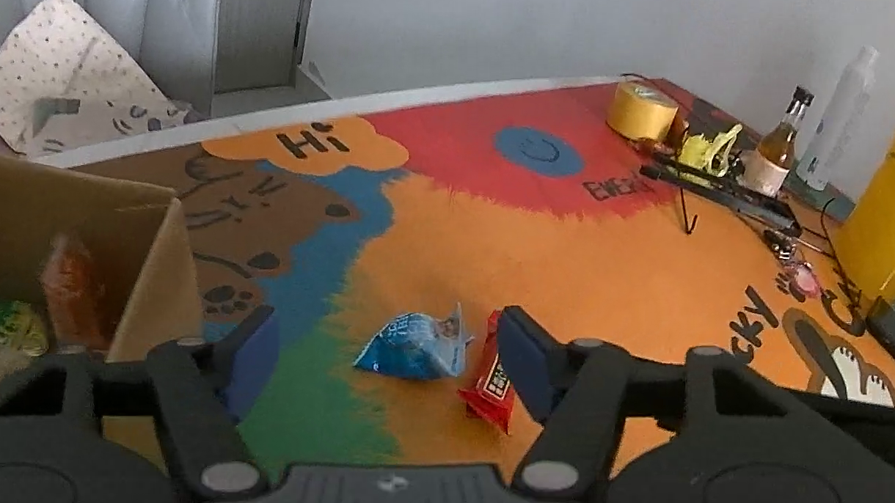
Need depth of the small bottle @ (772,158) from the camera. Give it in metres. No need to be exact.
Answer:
0.53 metres
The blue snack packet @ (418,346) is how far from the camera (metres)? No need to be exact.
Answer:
0.26 metres
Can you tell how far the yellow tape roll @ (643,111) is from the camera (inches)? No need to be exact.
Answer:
23 inches
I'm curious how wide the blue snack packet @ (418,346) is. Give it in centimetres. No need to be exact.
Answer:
3 centimetres
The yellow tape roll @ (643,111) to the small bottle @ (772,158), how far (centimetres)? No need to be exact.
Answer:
17 centimetres
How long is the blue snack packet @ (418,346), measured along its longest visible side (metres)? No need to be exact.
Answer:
0.06 metres
